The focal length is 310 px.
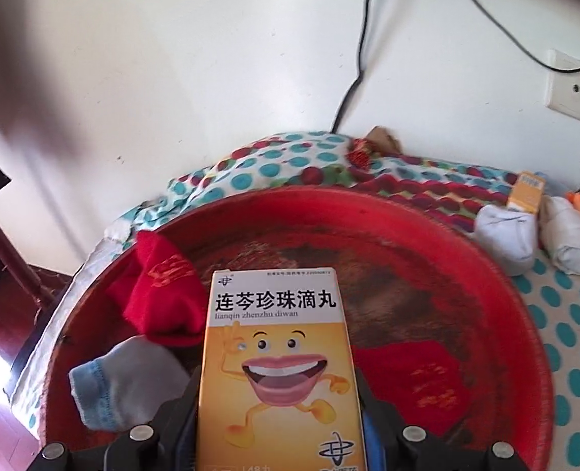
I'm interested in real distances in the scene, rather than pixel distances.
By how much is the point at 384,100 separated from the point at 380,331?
321mm

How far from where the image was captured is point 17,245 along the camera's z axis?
1187mm

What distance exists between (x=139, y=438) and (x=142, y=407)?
0.106 metres

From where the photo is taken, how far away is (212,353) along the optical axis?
3.84 inches

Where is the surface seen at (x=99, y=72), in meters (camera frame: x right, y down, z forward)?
(-0.357, -0.337, 0.467)

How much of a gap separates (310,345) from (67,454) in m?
0.085

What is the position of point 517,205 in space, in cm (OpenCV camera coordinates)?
(21.1, -3.7, 23.6)

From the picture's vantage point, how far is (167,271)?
7.71 inches

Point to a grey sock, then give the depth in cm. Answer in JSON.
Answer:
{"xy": [124, 390], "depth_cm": 14.6}

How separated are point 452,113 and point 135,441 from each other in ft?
1.501

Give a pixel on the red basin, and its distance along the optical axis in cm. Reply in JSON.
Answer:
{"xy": [531, 345], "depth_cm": 14.0}

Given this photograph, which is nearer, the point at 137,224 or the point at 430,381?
the point at 430,381

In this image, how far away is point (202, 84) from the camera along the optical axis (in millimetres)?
450

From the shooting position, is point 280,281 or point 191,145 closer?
point 280,281

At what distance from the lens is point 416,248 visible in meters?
0.258

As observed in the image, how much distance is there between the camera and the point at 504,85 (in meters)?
0.305

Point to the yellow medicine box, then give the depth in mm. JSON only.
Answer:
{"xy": [280, 380], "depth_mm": 91}

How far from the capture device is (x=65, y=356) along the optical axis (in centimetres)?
17.2

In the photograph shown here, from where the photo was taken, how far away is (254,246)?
291mm

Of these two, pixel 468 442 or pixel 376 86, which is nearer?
pixel 468 442
